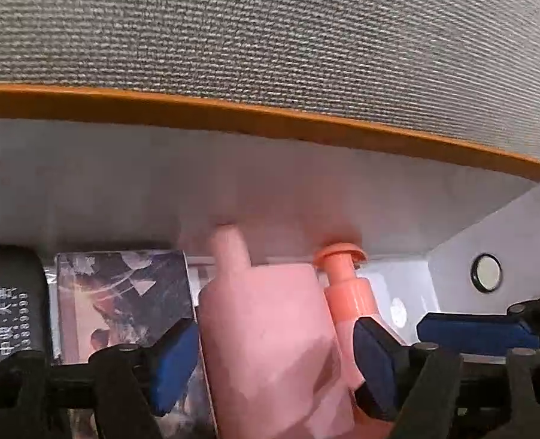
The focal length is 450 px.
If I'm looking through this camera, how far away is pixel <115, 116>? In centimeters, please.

10.9 cm

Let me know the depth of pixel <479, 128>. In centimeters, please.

23.0 cm

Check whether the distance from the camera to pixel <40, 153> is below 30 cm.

Yes

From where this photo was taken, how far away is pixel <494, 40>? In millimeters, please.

181 mm

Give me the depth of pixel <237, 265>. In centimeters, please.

17.5 cm

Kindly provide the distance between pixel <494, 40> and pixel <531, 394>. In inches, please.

6.8 in

